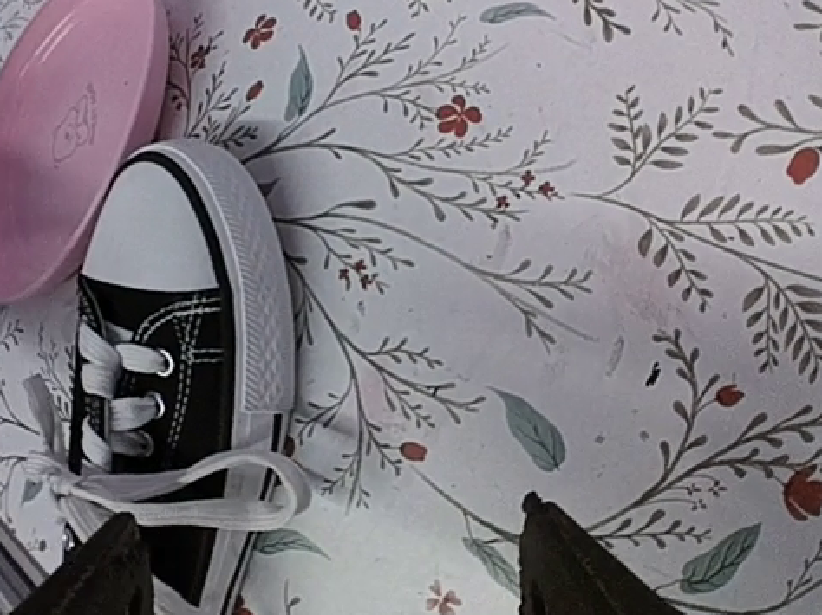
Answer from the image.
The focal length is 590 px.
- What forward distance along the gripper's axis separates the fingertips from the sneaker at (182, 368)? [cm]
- 8.0 cm
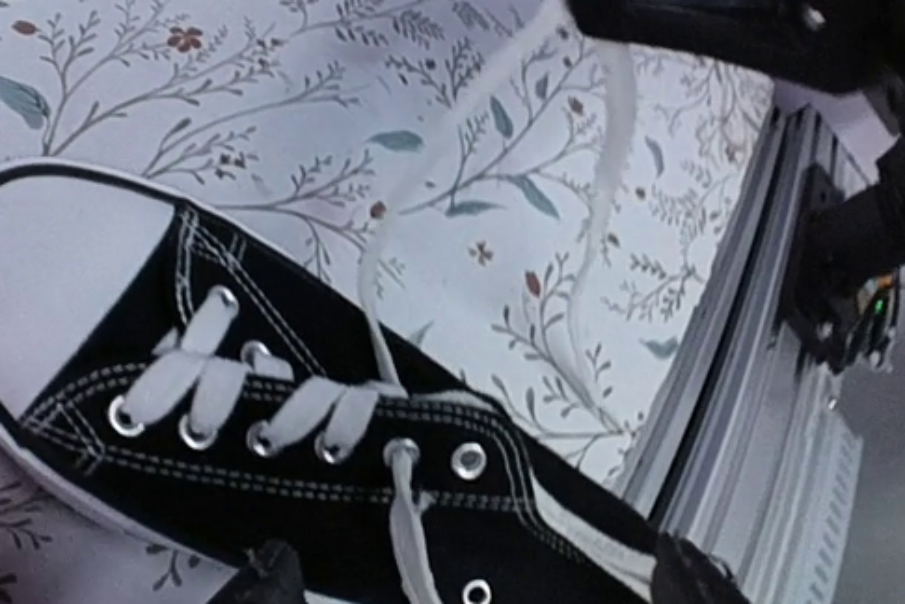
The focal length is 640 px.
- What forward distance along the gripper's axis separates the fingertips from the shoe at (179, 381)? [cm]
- 4.2 cm
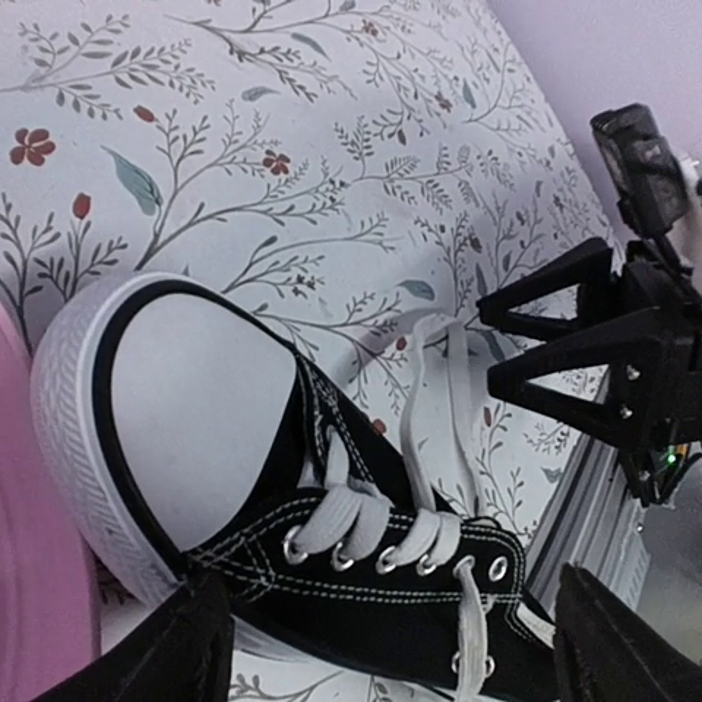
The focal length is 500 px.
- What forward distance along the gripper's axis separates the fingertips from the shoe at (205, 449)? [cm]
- 2.4 cm
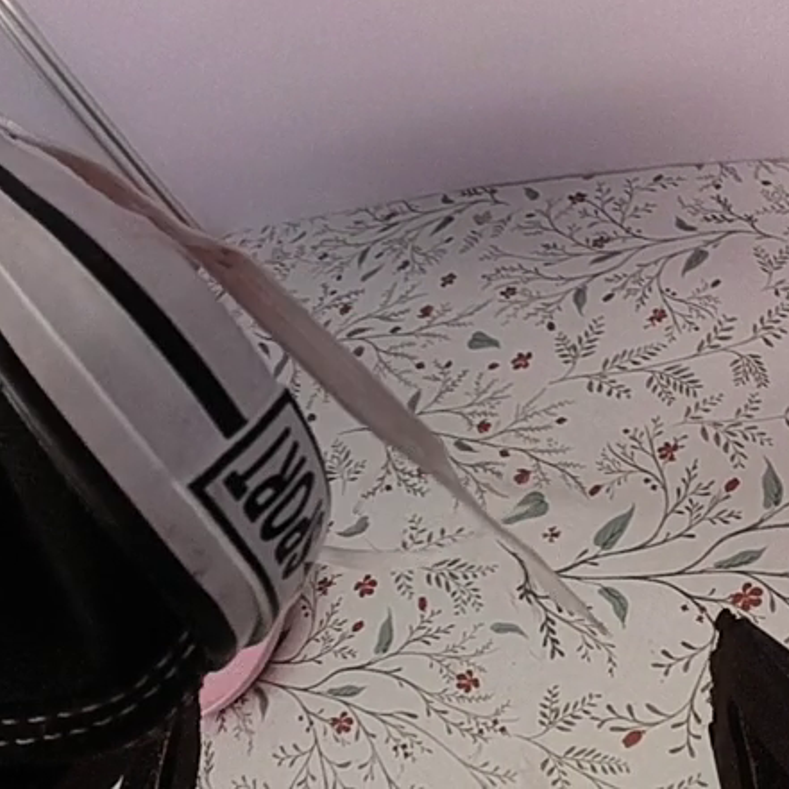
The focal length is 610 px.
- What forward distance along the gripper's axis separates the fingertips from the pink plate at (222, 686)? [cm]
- 16.9 cm
